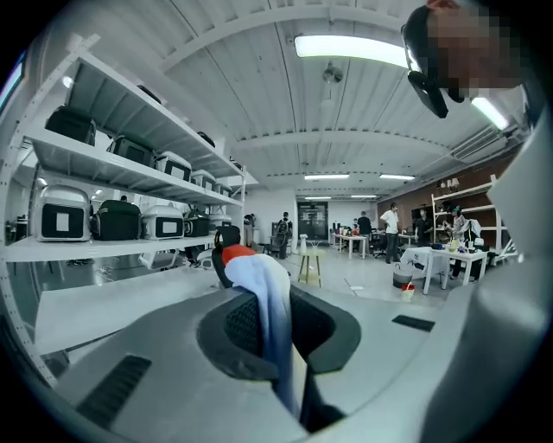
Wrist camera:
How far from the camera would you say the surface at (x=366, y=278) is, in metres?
2.377 m
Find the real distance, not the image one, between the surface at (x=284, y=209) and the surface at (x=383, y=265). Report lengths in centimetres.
380.1 cm
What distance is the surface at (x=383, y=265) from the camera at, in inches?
120.6 in
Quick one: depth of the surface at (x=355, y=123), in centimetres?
177.3 cm
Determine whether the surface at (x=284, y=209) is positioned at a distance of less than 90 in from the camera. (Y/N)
N
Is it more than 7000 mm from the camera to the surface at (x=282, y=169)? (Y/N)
N
